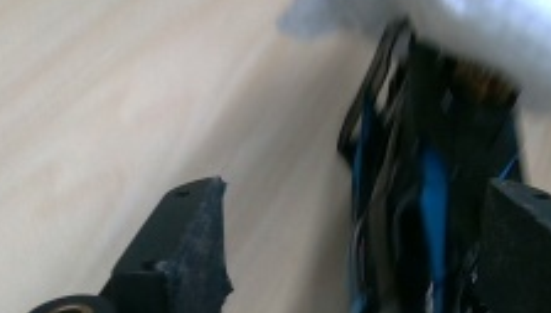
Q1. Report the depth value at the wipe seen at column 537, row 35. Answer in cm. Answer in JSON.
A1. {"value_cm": 9.0}

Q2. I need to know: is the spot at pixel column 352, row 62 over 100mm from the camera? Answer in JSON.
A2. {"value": true}

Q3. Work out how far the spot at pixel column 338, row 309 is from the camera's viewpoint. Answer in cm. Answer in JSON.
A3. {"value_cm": 16.7}

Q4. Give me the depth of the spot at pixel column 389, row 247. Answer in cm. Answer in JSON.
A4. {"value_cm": 12.5}

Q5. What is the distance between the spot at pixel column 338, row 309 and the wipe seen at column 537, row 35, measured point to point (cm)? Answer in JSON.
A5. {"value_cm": 10.7}

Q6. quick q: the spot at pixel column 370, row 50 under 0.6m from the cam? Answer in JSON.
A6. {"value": true}

